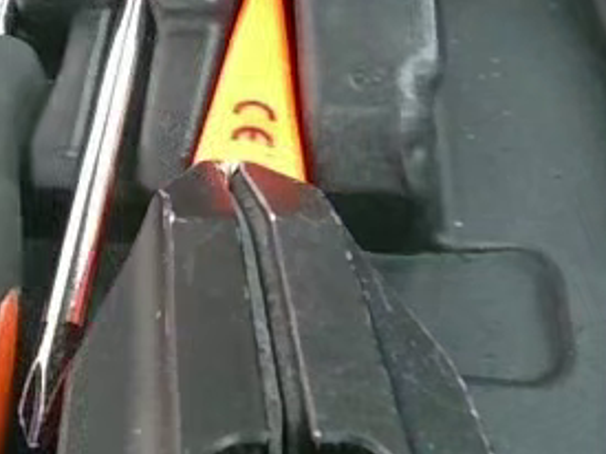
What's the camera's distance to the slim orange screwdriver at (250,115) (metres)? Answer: 0.113 m
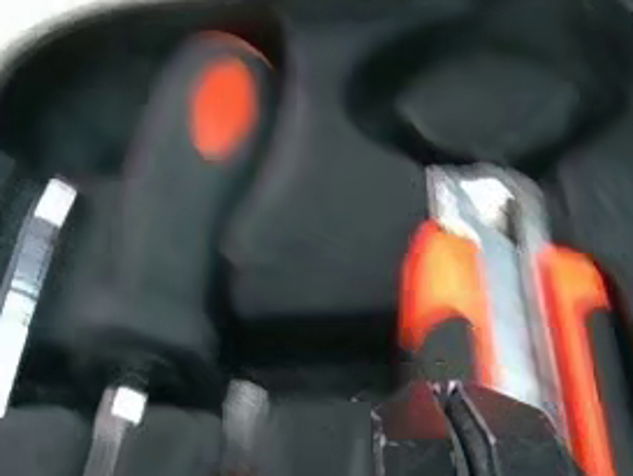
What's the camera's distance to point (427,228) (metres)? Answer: 0.149 m
